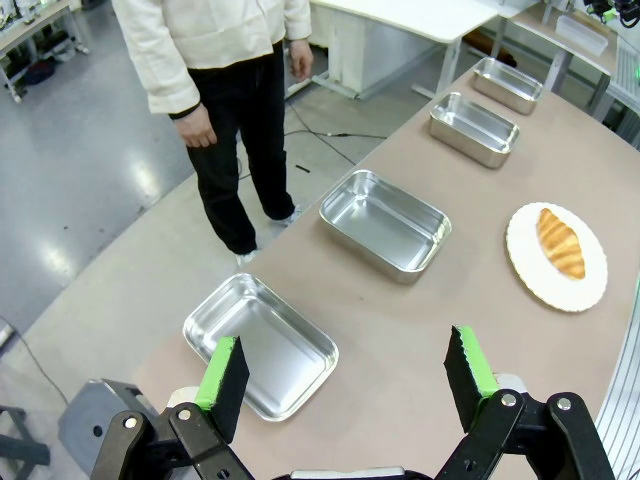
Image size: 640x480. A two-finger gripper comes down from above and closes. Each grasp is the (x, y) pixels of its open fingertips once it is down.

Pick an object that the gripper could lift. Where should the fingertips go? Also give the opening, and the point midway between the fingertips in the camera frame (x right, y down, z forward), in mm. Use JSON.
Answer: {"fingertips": [[419, 255], [432, 275]], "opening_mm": 37, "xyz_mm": [157, 30, 521]}

